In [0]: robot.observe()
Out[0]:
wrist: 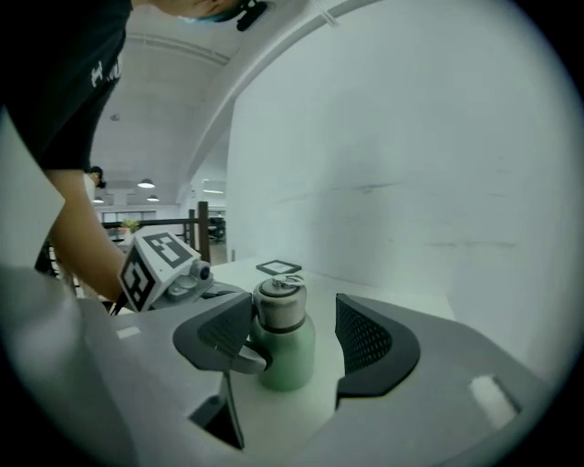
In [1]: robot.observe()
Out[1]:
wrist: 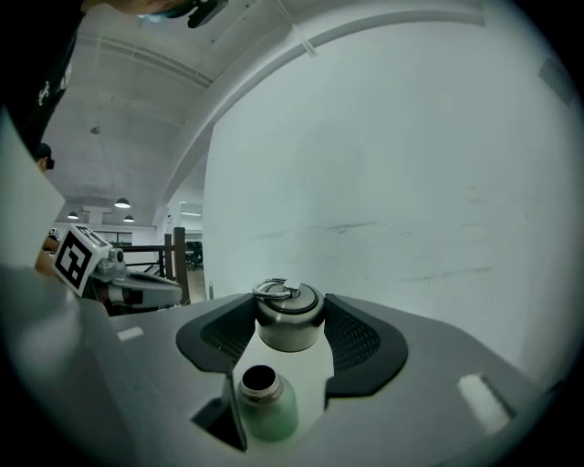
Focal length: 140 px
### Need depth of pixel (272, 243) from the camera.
51.5 centimeters

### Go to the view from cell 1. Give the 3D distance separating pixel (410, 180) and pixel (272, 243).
47.7 centimeters

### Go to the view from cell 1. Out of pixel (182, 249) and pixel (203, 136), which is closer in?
Pixel (203, 136)

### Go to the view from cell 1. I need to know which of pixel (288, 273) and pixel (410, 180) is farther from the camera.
Pixel (288, 273)

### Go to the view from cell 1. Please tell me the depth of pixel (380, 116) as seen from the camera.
30.4 centimeters

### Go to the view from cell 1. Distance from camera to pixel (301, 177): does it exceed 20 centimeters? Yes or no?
Yes

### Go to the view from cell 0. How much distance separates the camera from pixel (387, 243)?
31.6 centimeters

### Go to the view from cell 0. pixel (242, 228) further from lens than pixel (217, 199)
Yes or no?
No

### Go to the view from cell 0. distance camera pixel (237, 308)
7.4 centimeters

